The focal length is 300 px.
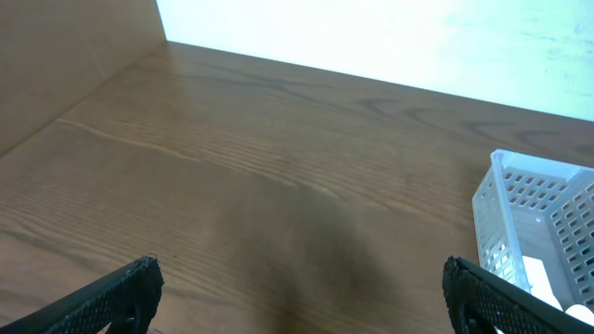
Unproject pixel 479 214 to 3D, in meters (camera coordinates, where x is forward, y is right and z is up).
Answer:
(0.403, 0.242, -0.064)

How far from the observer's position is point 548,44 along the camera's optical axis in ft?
1.684

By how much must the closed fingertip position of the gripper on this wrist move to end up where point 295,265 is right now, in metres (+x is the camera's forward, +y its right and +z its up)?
(0.269, -0.004, -0.085)

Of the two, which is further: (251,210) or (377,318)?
(251,210)

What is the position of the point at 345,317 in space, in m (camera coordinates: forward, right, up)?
(0.326, 0.050, -0.164)

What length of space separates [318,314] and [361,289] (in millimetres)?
57

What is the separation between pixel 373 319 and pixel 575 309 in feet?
0.720

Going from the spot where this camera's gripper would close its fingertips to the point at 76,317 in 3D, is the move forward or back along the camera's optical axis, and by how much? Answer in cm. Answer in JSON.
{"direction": "back", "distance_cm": 3.4}

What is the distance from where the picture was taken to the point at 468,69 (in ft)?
1.898

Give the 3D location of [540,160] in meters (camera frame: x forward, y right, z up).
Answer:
(0.374, 0.302, 0.009)

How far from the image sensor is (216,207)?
0.416m

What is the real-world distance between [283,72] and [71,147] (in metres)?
0.419

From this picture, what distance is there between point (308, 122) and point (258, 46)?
0.860ft

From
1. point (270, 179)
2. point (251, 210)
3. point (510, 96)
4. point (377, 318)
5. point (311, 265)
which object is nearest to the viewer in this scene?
point (377, 318)

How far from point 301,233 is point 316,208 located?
0.150 feet

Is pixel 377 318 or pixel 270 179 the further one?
pixel 270 179

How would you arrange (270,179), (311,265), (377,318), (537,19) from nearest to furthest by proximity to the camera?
(377,318) → (311,265) → (270,179) → (537,19)

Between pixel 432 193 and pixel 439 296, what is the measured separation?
0.511 ft

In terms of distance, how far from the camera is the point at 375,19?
0.569 metres

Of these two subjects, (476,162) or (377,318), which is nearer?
(377,318)

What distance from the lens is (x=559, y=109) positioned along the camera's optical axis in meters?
0.581

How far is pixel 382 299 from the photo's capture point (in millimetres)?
341

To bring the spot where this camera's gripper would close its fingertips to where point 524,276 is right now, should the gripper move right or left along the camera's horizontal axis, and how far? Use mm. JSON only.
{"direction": "right", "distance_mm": 209}

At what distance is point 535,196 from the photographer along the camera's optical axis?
1.339 feet

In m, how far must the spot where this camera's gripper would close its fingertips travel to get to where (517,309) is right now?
0.057

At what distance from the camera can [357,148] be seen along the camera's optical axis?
50.9 centimetres

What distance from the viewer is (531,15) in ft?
1.612
